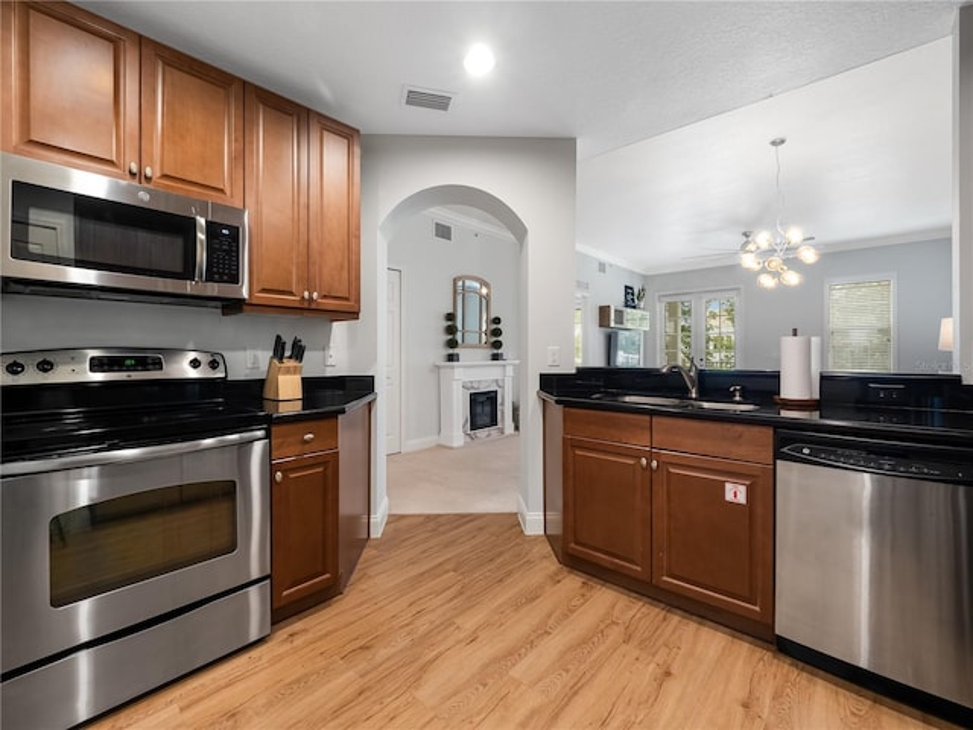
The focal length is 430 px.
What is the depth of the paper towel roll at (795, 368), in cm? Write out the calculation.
Endpoints: (795, 335), (795, 401)
Real size ≈ 30.6 cm
Size in the image = 401 − 335 = 66 px
Distance = focal length × real size ÷ size in the image = 430 × 30.6 ÷ 66 = 199.4 cm
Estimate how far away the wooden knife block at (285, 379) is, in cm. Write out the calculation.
Endpoints: (285, 358), (285, 401)
Real size ≈ 22.2 cm
Size in the image = 401 − 358 = 43 px
Distance = focal length × real size ÷ size in the image = 430 × 22.2 ÷ 43 = 222.0 cm
